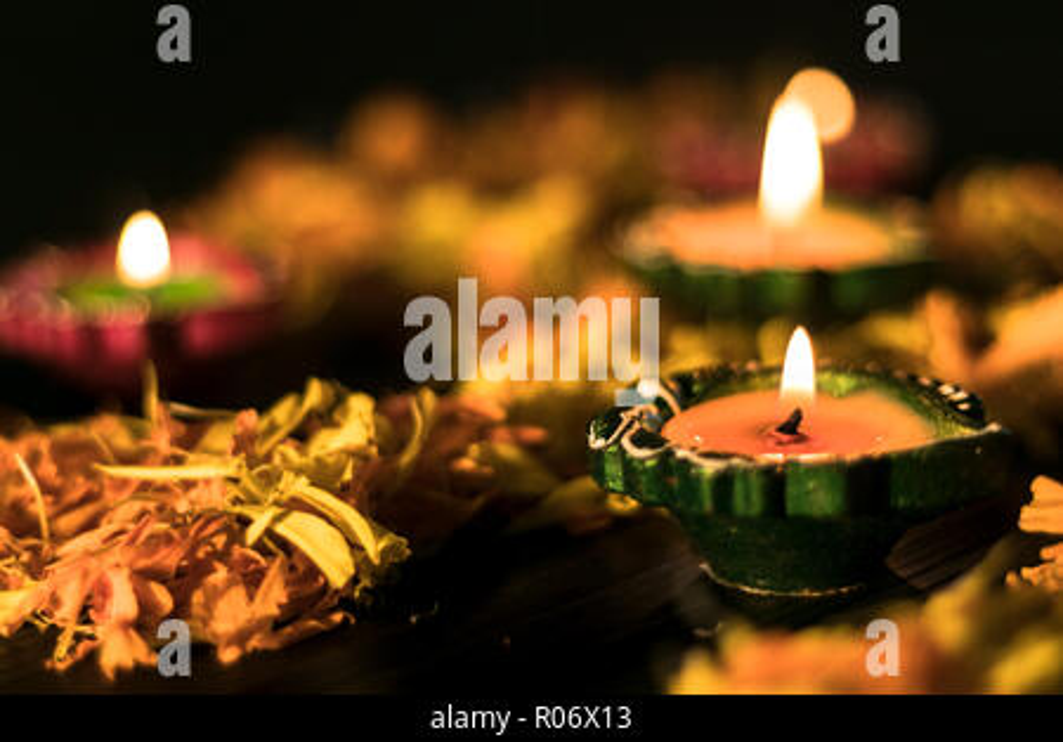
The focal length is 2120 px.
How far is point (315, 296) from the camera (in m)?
0.52
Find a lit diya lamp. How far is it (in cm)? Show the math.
Pixel: (797, 466)
Endpoints: (594, 466), (1005, 466)
Size in pixels = 1005 − 594 = 411 px
Actual size ≈ 7.0 cm
Distance = focal length × actual size ÷ size in pixels = 2120 × 7.0 ÷ 411 = 36.1 cm
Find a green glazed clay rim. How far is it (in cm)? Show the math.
Pixel: (806, 476)
Endpoints: (594, 452), (1005, 447)
Size in pixels = √((1005 − 594)² + (452 − 447)²) = 411 px
Actual size ≈ 6.7 cm
Distance = focal length × actual size ÷ size in pixels = 2120 × 6.7 ÷ 411 = 34.6 cm
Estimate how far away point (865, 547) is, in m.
0.36
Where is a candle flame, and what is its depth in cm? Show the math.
Pixel: (790, 164)
Endpoints: (787, 225), (792, 98)
Size in pixels = √((792 − 787)² + (225 − 98)²) = 127 px
Actual size ≈ 2.9 cm
Distance = focal length × actual size ÷ size in pixels = 2120 × 2.9 ÷ 127 = 48.4 cm
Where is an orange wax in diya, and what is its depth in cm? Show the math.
Pixel: (799, 419)
Endpoints: (664, 426), (922, 419)
Size in pixels = √((922 − 664)² + (426 − 419)²) = 258 px
Actual size ≈ 4.5 cm
Distance = focal length × actual size ÷ size in pixels = 2120 × 4.5 ÷ 258 = 37.0 cm
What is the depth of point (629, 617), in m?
0.37
